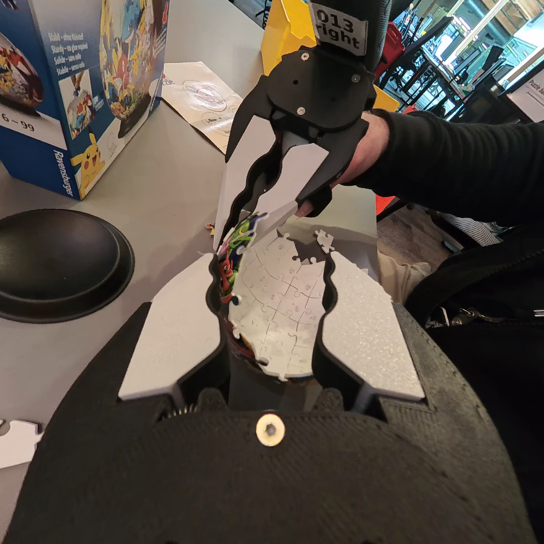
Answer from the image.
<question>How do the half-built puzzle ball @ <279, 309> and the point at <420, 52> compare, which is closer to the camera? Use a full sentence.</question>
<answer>Weighing the half-built puzzle ball @ <279, 309> against the point at <420, 52> for camera distance, the nearer is the half-built puzzle ball @ <279, 309>.</answer>
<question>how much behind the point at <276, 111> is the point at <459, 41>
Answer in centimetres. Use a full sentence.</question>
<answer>In this image, the point at <459, 41> is behind the point at <276, 111> by roughly 369.4 cm.</answer>
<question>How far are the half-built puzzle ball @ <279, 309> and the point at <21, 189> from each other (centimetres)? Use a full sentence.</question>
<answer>Going straight from the half-built puzzle ball @ <279, 309> to the point at <21, 189> covers 22.0 cm.</answer>
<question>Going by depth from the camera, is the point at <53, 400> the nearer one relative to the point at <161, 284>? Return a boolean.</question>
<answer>True</answer>
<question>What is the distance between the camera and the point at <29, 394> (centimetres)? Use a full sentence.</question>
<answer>The camera sees the point at <29, 394> at a depth of 13.0 cm.</answer>
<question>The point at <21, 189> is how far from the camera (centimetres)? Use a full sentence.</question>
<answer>The distance between the lens and the point at <21, 189> is 17.5 cm.</answer>
